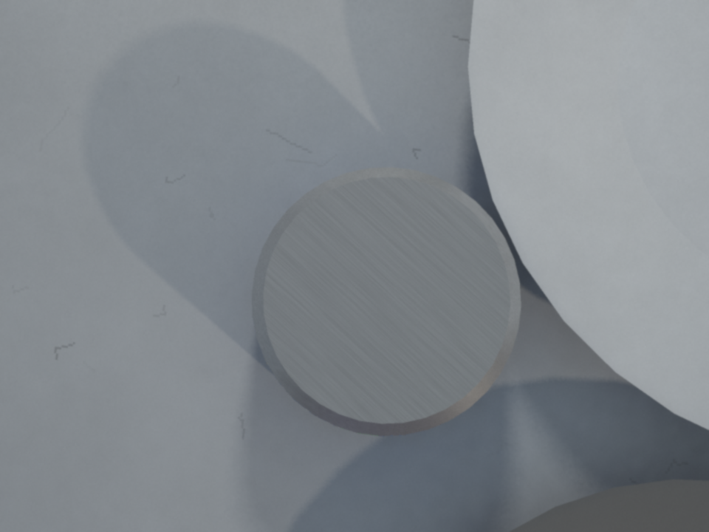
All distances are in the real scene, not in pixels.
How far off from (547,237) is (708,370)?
68 millimetres

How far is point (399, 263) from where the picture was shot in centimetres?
30.5

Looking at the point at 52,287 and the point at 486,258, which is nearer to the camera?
the point at 486,258

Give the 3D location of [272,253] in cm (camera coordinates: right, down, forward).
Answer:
(-2.6, -0.4, 30.5)

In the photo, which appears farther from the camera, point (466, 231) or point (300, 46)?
point (300, 46)

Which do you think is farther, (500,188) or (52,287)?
(52,287)

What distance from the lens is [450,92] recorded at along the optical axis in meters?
0.347

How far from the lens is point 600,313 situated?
31.7 cm

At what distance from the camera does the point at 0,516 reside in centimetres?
33.0

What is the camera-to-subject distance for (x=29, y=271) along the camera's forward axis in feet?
1.114

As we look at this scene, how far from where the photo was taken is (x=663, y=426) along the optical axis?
1.097 ft

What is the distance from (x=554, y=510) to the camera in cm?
31.0

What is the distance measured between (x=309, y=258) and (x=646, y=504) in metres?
0.133

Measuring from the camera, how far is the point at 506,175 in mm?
320

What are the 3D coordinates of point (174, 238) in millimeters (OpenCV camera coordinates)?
(-63, -10, 341)

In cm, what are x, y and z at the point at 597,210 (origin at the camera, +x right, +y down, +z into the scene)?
(8.2, -1.9, 33.1)

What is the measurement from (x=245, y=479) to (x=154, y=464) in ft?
0.103

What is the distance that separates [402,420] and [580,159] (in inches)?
4.34

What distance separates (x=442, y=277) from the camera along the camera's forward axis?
0.305 metres

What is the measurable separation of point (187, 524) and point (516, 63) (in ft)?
0.627

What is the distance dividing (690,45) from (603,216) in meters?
0.071
